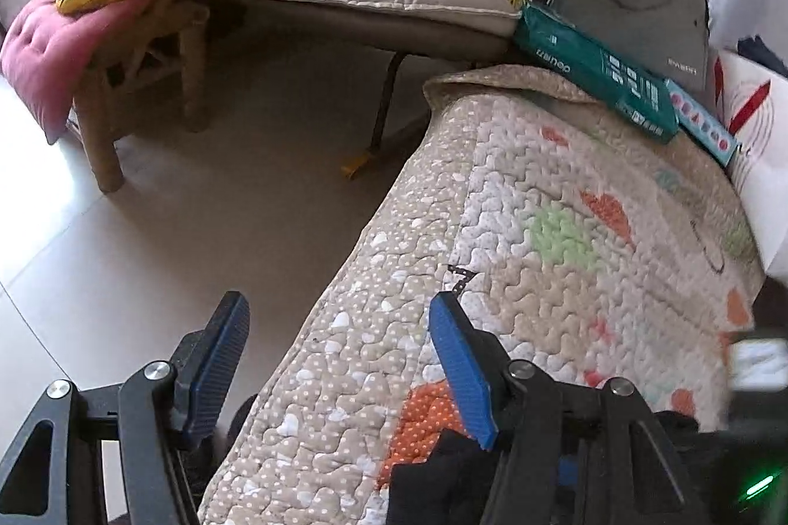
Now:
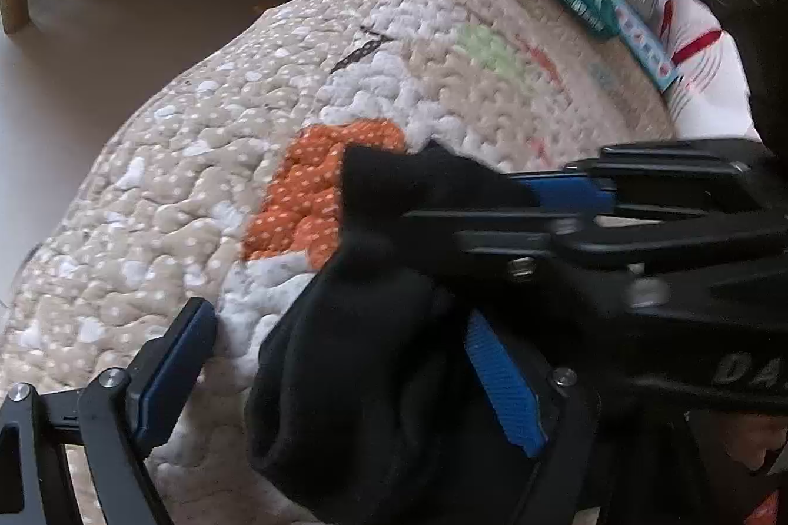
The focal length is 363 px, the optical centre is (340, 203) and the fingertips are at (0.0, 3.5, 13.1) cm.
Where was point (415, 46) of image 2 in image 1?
[495, 275]
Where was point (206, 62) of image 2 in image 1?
[323, 303]
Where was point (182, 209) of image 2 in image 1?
[334, 459]
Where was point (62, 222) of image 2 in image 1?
[234, 449]
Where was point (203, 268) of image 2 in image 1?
[352, 495]
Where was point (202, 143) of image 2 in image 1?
[340, 410]
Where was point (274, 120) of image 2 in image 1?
[390, 386]
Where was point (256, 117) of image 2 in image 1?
[376, 384]
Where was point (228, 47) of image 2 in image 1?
[338, 283]
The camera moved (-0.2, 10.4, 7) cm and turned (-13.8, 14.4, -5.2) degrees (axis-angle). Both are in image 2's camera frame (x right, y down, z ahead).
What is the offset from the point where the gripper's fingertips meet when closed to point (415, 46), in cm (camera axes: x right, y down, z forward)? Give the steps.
Same point in image 1: (495, 275)
Lens distortion: too large to triangulate
Depth ≈ 23.1 cm
Right of the camera ≈ 5.3 cm
Down from the camera ≈ -10.9 cm
Offset = (right, down, depth) − fingertips = (5.3, -10.9, 23.1) − (0.0, 3.5, 13.1) = (5.3, -14.4, 10.0) cm
Between the fingers? no
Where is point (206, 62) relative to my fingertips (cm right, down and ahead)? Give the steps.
Same point in image 1: (323, 303)
Lens distortion: too large to triangulate
Depth ≈ 22.1 cm
Right of the camera ≈ -9.1 cm
Down from the camera ≈ -9.5 cm
Offset = (right, down, depth) − fingertips = (-9.1, -9.5, 22.1) − (0.0, 3.5, 13.1) = (-9.1, -13.0, 9.0) cm
Between the fingers? no
